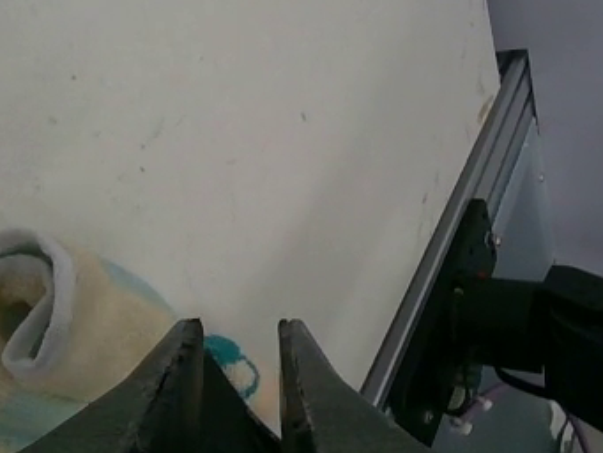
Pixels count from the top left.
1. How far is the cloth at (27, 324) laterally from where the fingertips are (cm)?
5.1 to the left
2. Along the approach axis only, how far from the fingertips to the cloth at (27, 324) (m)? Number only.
0.007
